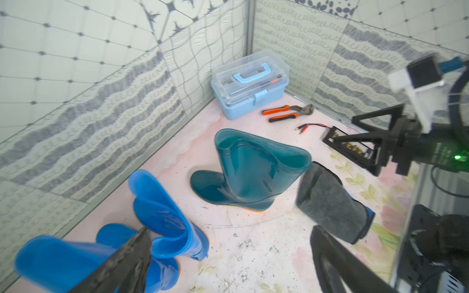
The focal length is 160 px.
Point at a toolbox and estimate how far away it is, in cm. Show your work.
Position in the image: (249, 83)
Edge pixels: (215, 97), (287, 65)
Size in pixels = √((287 - 215)² + (97 - 65)²) = 79 px
True size ≈ 27.5 cm
Distance from the camera = focal length × true size / size in pixels = 160 × 27.5 / 79 = 55.7 cm
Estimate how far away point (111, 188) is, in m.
0.52
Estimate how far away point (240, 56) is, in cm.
74.6
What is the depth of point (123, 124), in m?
0.47
